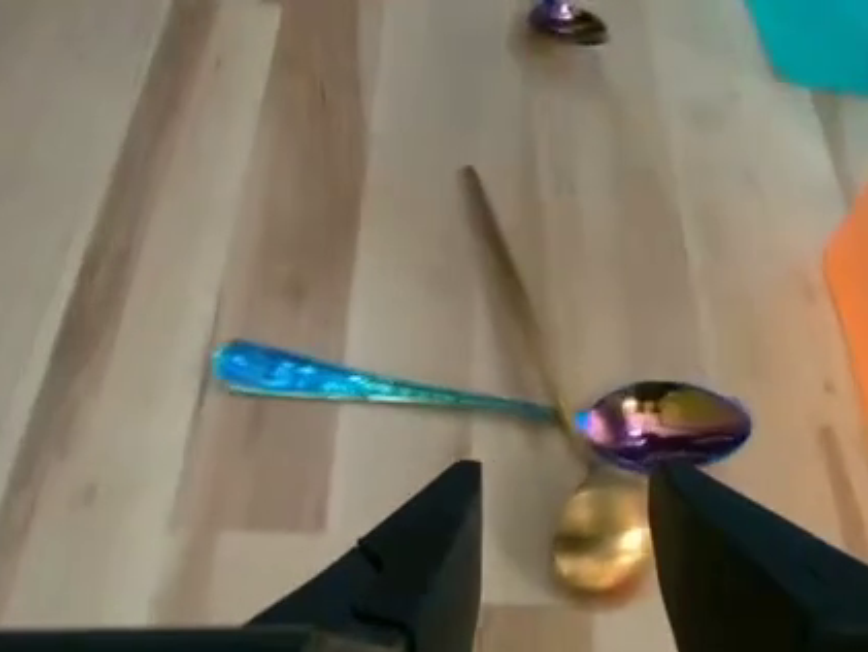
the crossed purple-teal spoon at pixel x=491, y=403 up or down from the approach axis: down
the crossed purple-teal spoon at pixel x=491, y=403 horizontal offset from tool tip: 0.6 inches to the left
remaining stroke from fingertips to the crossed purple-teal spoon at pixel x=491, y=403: 4.6 inches
